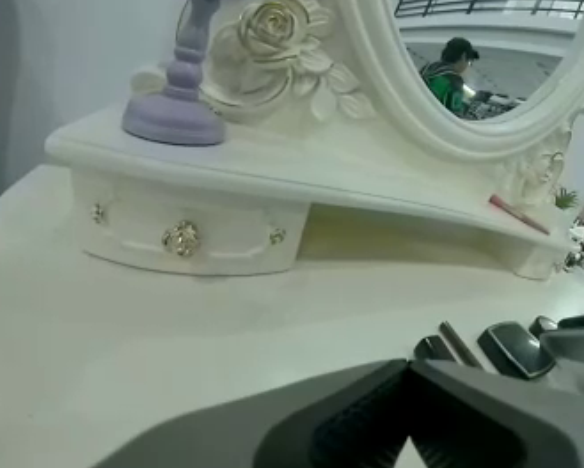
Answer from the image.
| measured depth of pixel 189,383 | 14.6 centimeters |
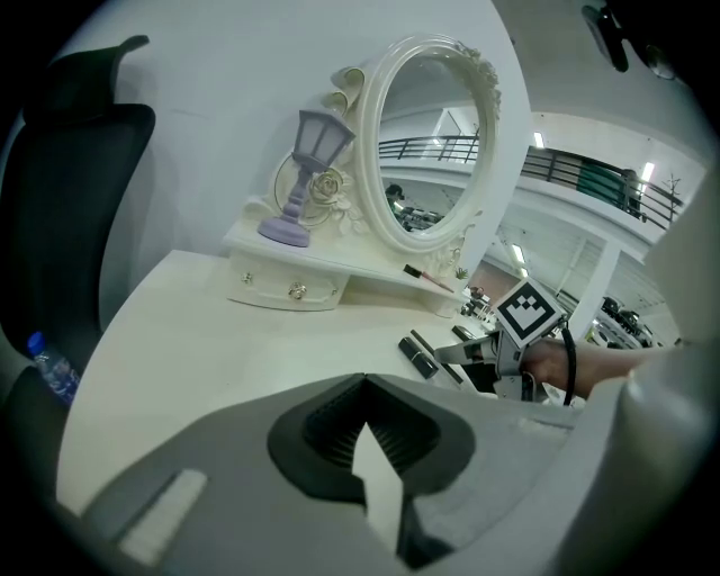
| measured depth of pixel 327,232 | 32.7 centimeters |
